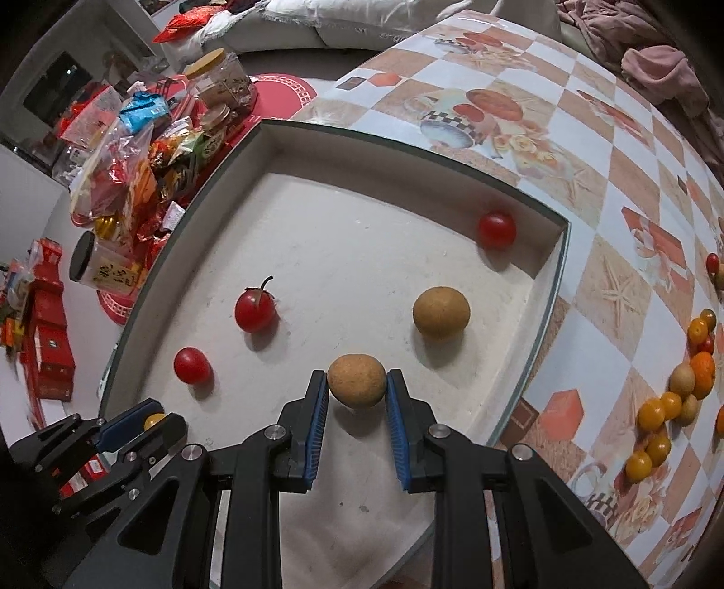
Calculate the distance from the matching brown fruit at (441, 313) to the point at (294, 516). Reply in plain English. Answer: It's about 13.8 cm.
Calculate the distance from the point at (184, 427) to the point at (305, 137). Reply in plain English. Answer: About 20.6 cm apart.
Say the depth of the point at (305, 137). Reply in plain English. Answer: 16.0 cm from the camera.
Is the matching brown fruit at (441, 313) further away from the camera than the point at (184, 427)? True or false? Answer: false
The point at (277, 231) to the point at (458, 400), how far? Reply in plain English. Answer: Estimated: 14.5 cm.
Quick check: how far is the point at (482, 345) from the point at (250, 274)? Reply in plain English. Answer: Somewhere around 14.0 cm.
